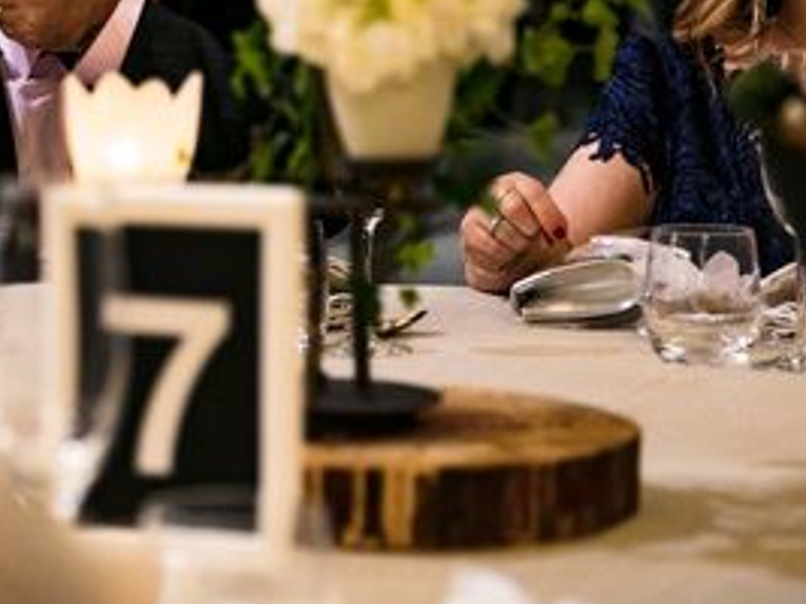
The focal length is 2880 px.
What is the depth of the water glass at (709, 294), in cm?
279.9
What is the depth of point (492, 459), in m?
2.039
